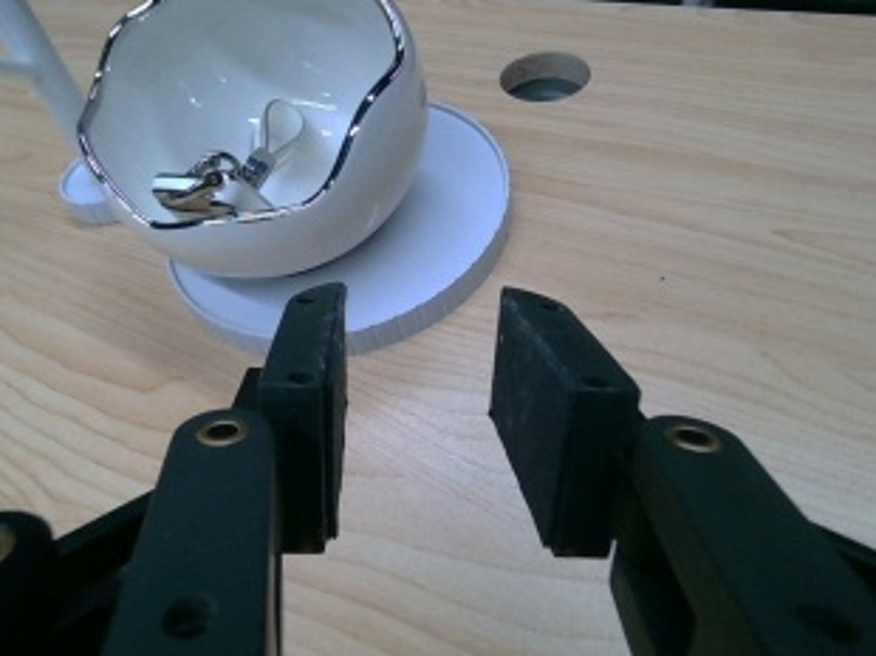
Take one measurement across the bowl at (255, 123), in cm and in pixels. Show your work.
Physical span: about 13.4 cm
Opposite edges: (80, 127), (425, 127)
Span in pixels = 425 - 80 = 345 px
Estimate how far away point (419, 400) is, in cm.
23.5
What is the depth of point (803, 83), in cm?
30.3
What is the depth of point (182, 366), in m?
0.269
